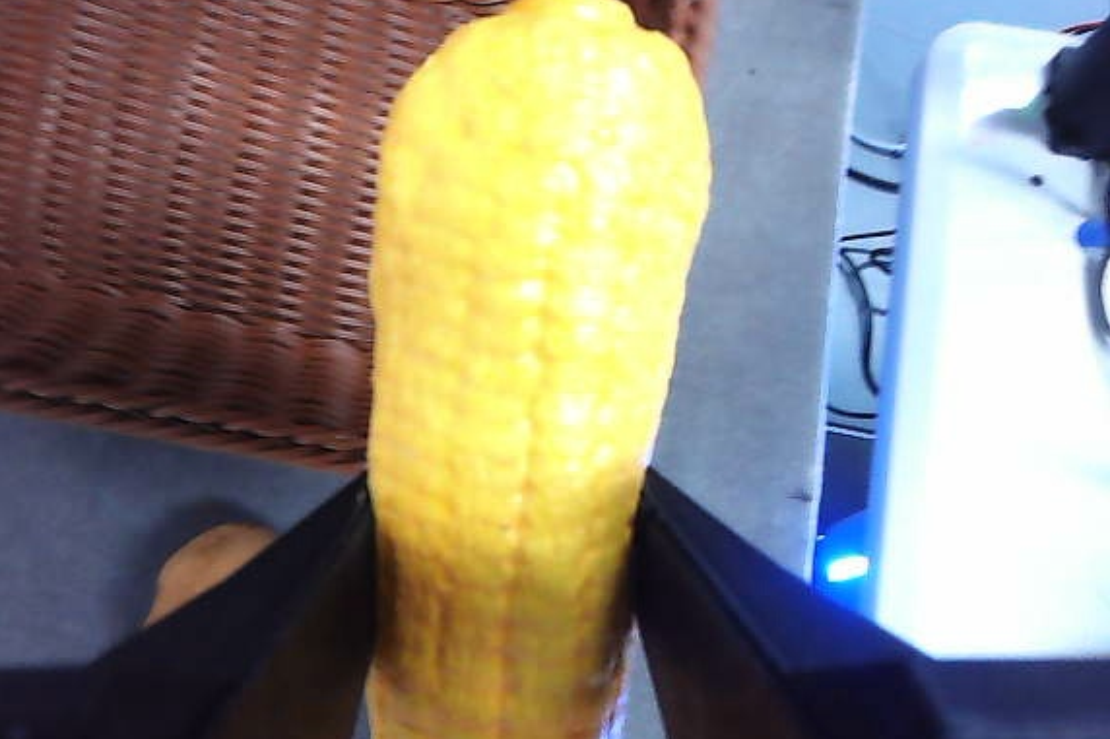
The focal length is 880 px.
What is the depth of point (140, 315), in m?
0.37
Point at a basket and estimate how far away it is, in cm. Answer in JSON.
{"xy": [144, 142], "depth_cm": 36.1}
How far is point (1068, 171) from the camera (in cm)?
40.7
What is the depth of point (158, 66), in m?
0.36
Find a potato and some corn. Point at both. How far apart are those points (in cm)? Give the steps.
Potato: pixel (204, 567), depth ~ 33.0 cm
Corn: pixel (534, 355), depth ~ 9.8 cm
Offset in the image plane ~ 14.6 cm
Depth offset = 33.0 - 9.8 = 23.2 cm
Straight-line distance = sqrt(offset in the image plane**2 + depth offset**2) = sqrt(14.6**2 + 23.2**2) = 27.4 cm
